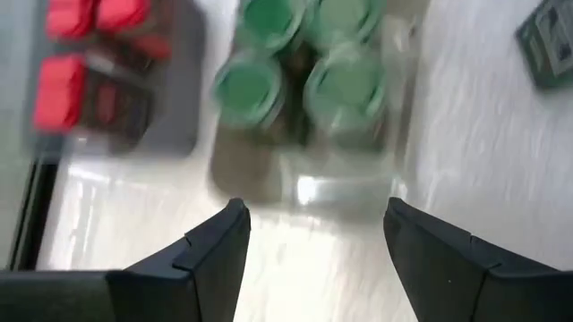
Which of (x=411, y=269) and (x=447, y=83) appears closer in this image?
(x=411, y=269)

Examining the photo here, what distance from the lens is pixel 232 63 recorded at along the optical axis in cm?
17.9

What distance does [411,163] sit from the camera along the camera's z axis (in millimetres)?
253

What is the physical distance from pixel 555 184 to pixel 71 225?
1.613 feet

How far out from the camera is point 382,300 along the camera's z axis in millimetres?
246

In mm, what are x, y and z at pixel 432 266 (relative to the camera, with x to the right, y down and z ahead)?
(37, 26, 75)

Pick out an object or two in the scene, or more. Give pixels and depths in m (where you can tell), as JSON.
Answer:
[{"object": "tin", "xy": [546, 45], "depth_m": 0.213}, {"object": "clear bin", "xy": [304, 192]}]

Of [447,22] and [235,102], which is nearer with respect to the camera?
[235,102]

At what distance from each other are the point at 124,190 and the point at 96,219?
52 mm

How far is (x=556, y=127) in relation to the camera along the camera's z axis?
22.7cm

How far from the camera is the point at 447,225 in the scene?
0.264 ft

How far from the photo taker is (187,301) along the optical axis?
5.6 centimetres

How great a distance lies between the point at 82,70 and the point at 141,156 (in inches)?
4.32

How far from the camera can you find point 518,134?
0.233 meters

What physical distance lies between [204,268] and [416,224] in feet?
0.189

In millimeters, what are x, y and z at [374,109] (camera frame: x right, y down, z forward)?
(45, -30, 153)

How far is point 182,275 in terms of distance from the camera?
56 millimetres
